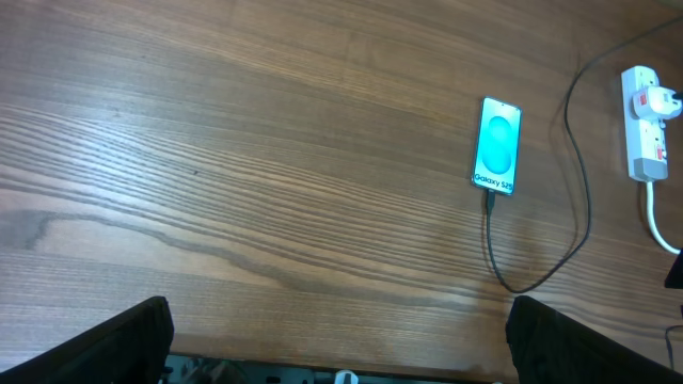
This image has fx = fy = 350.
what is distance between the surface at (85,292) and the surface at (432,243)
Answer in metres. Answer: Approximately 0.41 m.
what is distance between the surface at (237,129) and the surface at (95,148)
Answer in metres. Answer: Approximately 0.16 m.
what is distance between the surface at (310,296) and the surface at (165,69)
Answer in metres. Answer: Approximately 0.33 m.
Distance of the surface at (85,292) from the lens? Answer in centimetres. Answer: It's roughly 37 cm from the lens.
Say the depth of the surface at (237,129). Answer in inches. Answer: I'd say 17 in.
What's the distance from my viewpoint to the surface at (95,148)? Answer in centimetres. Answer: That's 39 cm.
